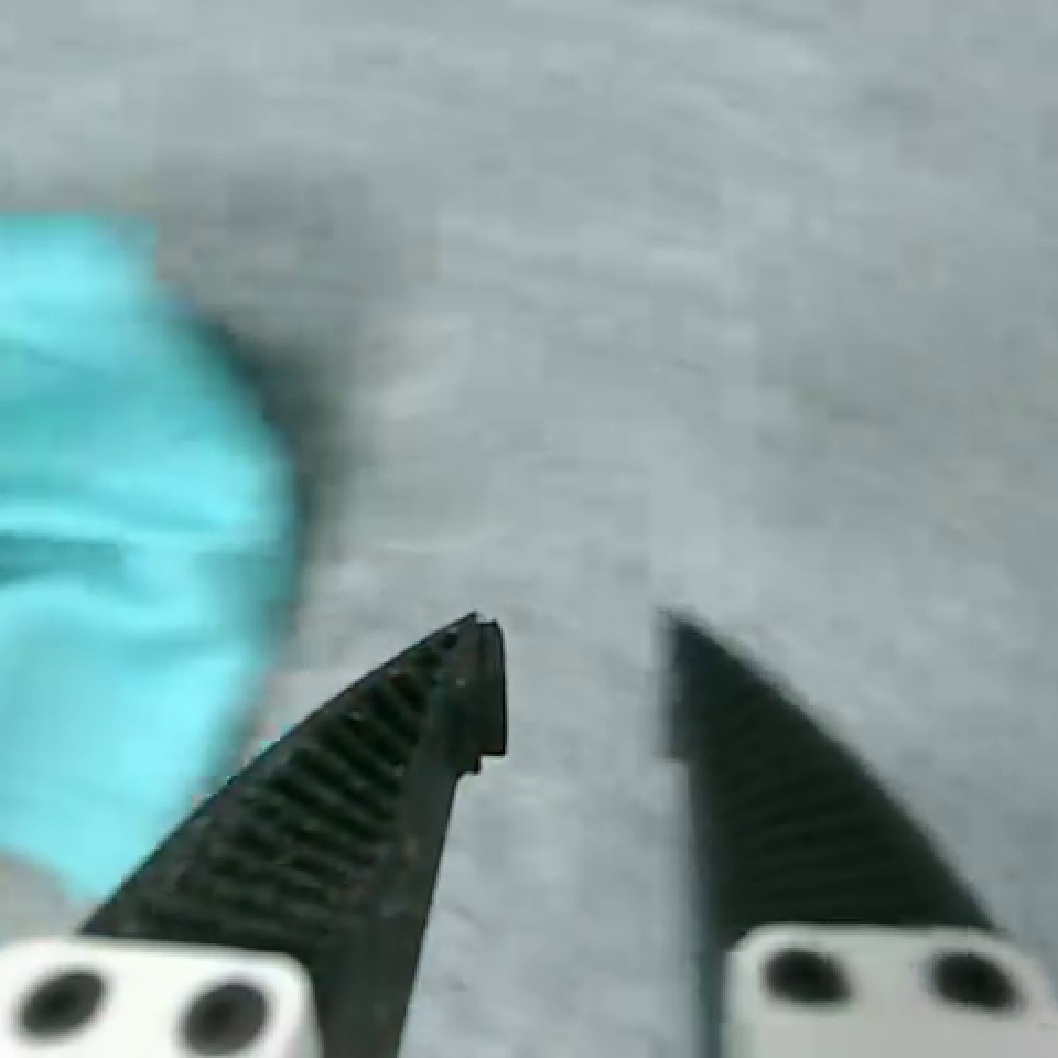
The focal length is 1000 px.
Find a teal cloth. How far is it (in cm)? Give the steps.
Pixel: (82, 483)
Edges: (83, 219), (83, 895)
Size in the image = 895 - 219 = 676 px
Real size ~ 13.7 cm
Depth = focal length * real size / size in the image = 1000 * 13.7 / 676 = 20.3 cm
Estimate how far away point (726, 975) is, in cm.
7.6
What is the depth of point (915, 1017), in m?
0.07
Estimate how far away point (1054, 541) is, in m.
0.20
